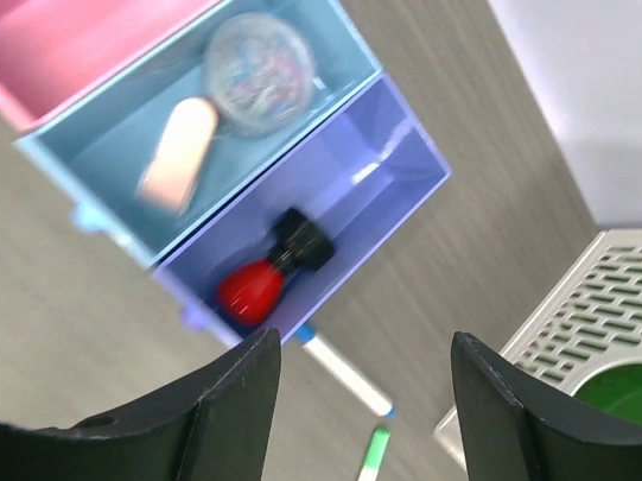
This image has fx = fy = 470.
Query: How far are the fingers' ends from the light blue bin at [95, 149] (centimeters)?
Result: 21.9
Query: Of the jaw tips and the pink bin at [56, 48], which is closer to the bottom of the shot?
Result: the jaw tips
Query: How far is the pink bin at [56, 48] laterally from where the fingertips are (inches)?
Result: left 6.8
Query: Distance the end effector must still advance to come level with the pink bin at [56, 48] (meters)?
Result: 0.181
